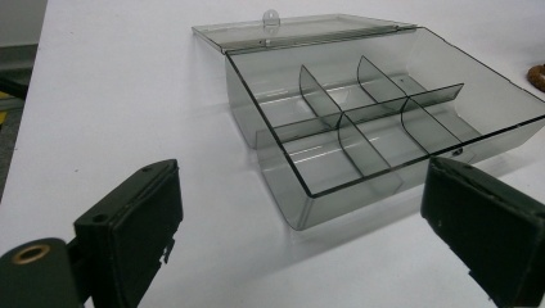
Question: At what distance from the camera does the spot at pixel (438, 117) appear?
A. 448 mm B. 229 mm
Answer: B

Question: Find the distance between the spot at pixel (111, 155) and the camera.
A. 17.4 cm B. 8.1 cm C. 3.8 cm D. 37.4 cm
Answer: A

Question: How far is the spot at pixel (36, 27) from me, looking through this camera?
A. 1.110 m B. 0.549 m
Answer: A

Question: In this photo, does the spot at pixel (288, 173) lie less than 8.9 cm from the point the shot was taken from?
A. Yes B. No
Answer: B

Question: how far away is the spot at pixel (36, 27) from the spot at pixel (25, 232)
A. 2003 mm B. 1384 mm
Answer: B

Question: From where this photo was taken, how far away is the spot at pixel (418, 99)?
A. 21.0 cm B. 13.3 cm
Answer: A

